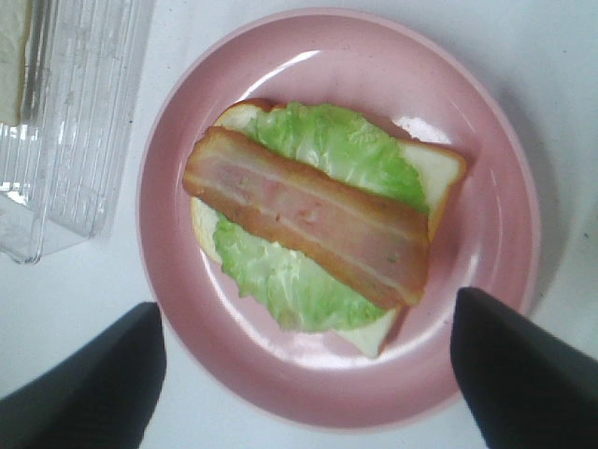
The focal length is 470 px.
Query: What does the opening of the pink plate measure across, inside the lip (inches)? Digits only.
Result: 8
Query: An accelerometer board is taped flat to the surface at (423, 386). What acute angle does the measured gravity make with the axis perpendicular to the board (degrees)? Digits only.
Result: 61
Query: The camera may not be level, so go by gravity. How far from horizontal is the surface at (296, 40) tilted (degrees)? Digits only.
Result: 53
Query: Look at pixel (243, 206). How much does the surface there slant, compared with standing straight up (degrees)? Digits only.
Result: 84
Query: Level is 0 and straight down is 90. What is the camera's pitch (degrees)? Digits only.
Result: 64
